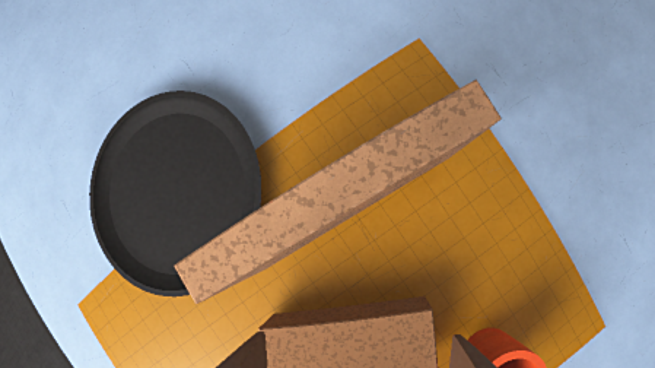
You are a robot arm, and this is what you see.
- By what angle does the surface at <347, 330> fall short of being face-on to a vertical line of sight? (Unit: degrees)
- 0°
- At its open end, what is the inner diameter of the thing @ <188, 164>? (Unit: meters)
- 0.134 meters
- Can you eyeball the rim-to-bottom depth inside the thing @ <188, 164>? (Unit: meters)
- 0.009 meters
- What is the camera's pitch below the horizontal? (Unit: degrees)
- 82°
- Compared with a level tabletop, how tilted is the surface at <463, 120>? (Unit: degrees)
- 0°
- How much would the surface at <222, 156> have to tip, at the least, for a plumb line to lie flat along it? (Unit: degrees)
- 90°
